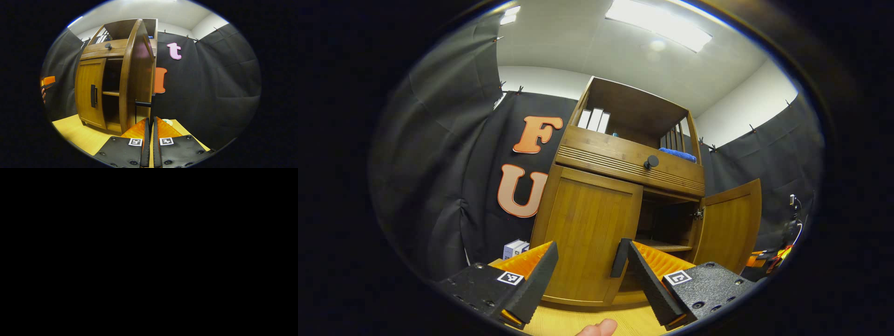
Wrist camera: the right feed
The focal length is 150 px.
Prompt: How far do you reckon the spot at (589, 159) is from the cabinet at pixel (619, 158)? No need to be exact.
Response: approx. 93 millimeters

Prompt: Find the distance between the cabinet at pixel (619, 158) and the camera. No need to be exact.
Response: approx. 444 millimeters

Prompt: Quick one: the spot at (561, 88) nearer the lens than the spot at (582, 248)? Reply YES or NO.
Response: NO

Prompt: what is distance of the spot at (529, 179) to the camera
No need to be exact.
Response: approx. 771 millimeters

Prompt: Camera-wise, the spot at (589, 159) or the spot at (553, 137), which is closer?
Response: the spot at (589, 159)

Prompt: The spot at (472, 189) — depth? No need to be exact.
Response: approx. 644 millimeters

Prompt: distance camera the spot at (607, 272)
No need to be exact.
Response: approx. 338 millimeters

